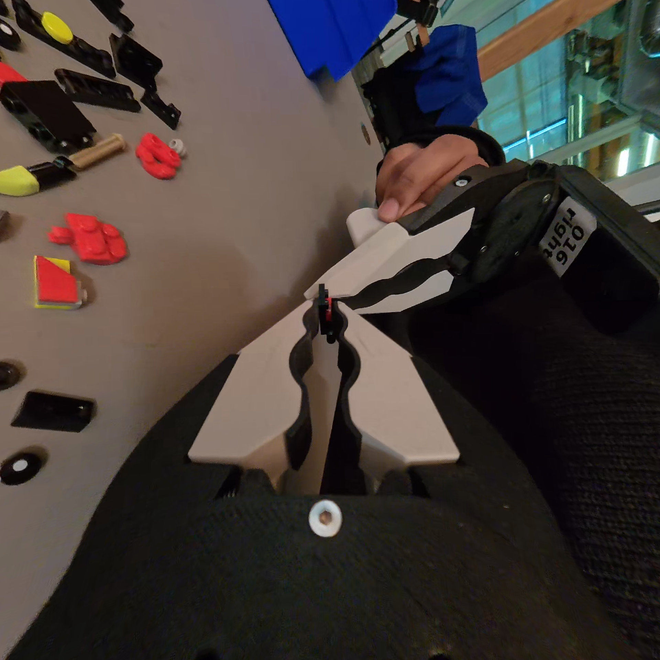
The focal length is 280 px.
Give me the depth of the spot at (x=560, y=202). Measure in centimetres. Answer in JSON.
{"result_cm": 16.7}

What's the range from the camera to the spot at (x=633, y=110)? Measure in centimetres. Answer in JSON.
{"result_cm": 272.7}

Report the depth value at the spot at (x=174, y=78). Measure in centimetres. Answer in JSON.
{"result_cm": 14.9}

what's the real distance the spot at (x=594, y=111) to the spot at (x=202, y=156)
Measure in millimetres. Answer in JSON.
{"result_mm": 5636}

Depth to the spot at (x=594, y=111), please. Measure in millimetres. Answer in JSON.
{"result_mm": 3603}

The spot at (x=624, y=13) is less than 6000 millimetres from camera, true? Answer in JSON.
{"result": true}

